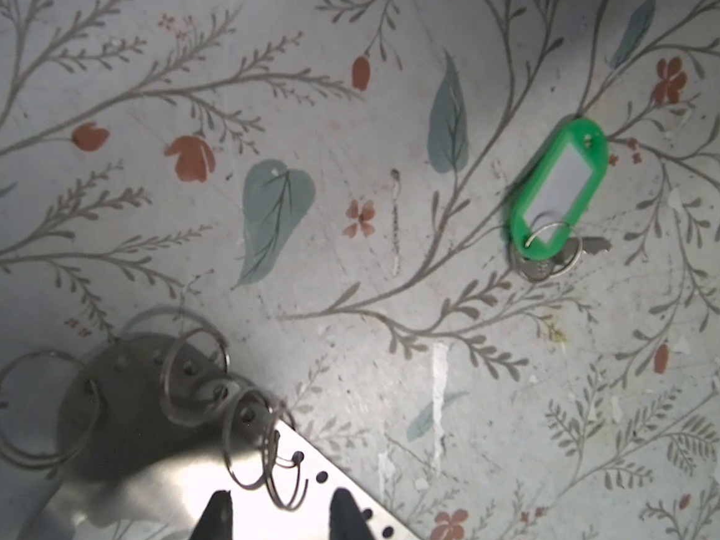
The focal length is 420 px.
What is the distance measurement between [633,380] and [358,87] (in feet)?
0.473

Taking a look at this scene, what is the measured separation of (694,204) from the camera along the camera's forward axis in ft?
0.602

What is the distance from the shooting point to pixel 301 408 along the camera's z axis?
4.78 inches

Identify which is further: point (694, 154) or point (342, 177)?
point (694, 154)

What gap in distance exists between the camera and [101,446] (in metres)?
0.098

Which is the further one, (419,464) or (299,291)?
(419,464)

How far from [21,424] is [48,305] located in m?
0.029

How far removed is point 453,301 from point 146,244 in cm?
9.4

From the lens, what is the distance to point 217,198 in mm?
106

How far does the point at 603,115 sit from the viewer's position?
0.160 meters

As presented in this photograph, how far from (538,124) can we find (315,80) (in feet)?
0.249

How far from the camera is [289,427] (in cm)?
11.9

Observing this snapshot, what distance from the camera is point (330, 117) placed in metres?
0.118

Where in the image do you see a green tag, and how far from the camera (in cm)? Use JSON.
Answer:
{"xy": [560, 184], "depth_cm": 15.2}

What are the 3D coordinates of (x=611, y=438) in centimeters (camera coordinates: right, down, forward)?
(9.0, 5.9, 17.7)

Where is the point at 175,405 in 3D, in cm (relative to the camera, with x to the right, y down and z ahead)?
(-5.0, 3.4, 10.5)

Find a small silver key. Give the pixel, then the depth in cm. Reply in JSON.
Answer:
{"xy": [547, 265], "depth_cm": 15.1}

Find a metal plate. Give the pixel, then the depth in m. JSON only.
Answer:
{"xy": [146, 483], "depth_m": 0.103}

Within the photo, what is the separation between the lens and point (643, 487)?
18.8 cm
